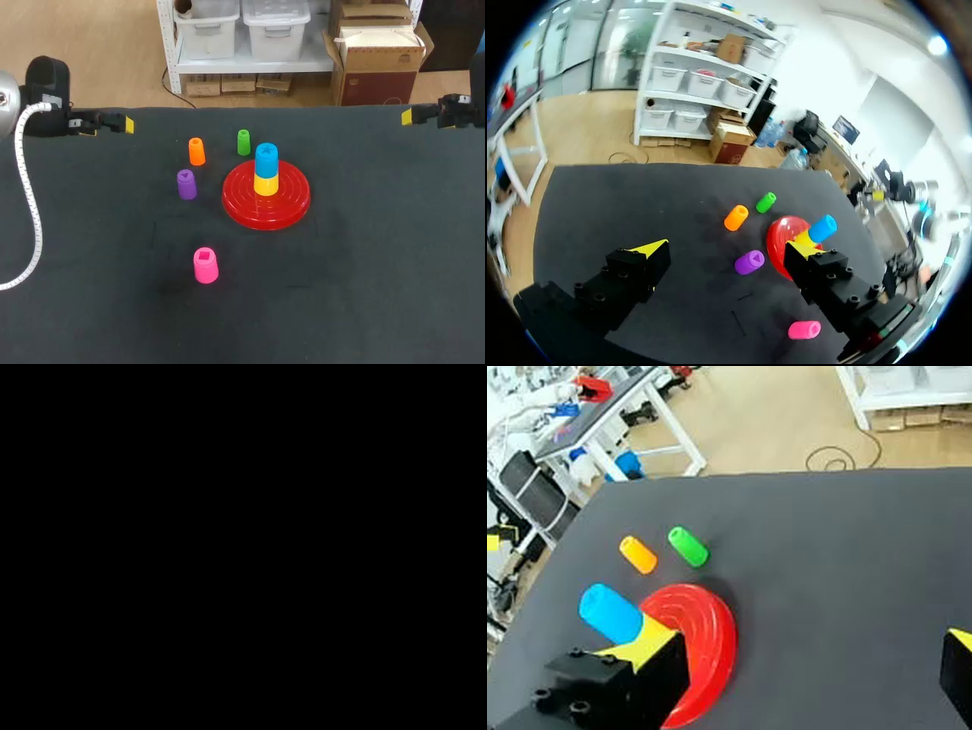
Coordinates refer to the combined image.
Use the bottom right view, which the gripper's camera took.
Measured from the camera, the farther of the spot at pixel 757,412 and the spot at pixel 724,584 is the spot at pixel 757,412.
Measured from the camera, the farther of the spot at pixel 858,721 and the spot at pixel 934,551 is the spot at pixel 934,551.
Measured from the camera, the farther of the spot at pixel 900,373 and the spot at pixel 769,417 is the spot at pixel 769,417.
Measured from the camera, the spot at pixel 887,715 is 23 cm away.
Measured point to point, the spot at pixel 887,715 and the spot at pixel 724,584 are 25 cm apart.
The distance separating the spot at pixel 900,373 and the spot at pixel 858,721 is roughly 155 cm.
